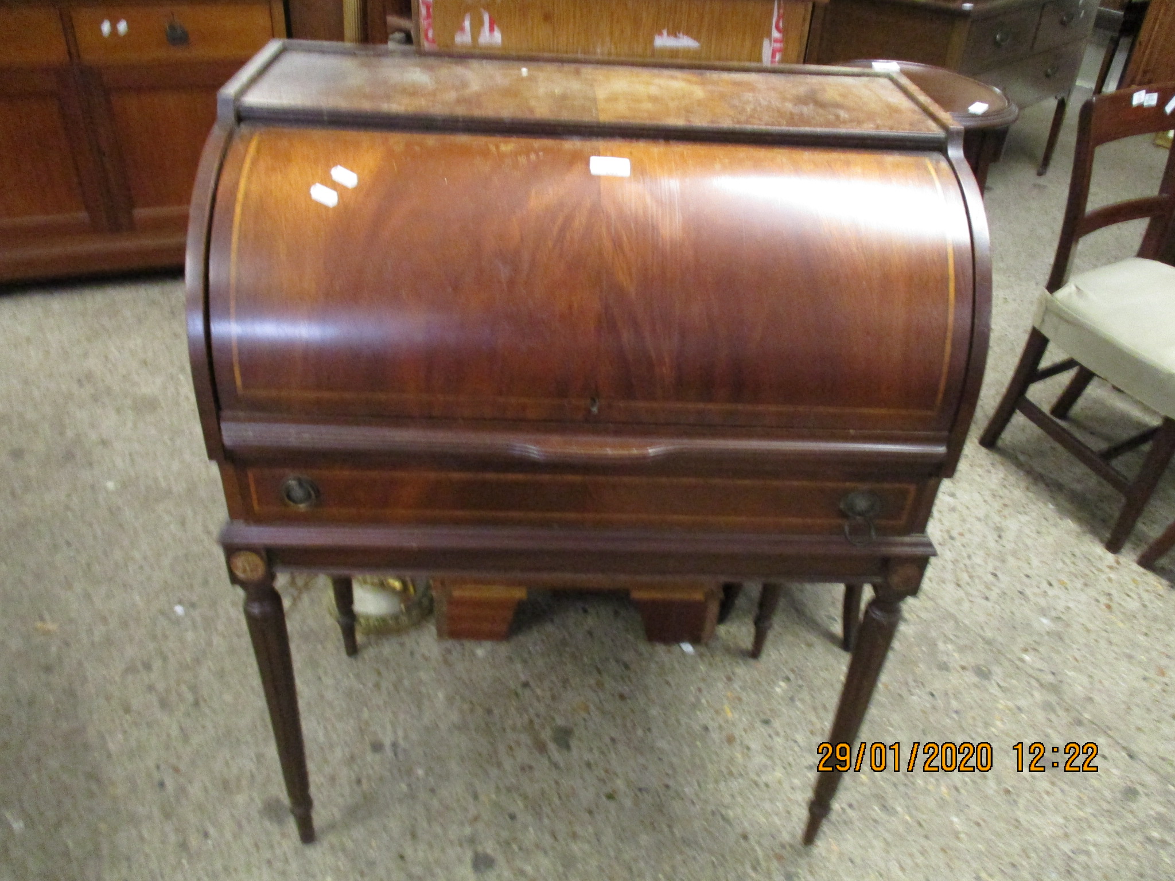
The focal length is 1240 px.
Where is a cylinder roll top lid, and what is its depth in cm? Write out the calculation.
Position in the image: (591, 249)
Edges: (209, 237), (973, 261)
Size in pixels = √((973 - 209)² + (261 - 237)²) = 764 px
Actual size ≈ 80.4 cm
Depth = focal length × actual size / size in pixels = 1240 × 80.4 / 764 = 130.5 cm
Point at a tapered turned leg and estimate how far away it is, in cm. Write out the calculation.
Position in the image: (275, 678)
Edges: (249, 551), (308, 842)
Size in pixels = √((308 - 249)² + (842 - 551)²) = 297 px
Actual size ≈ 35.9 cm
Depth = focal length × actual size / size in pixels = 1240 × 35.9 / 297 = 149.9 cm
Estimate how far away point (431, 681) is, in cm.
199.6
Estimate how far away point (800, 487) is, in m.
1.369
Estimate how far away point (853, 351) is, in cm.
129.6
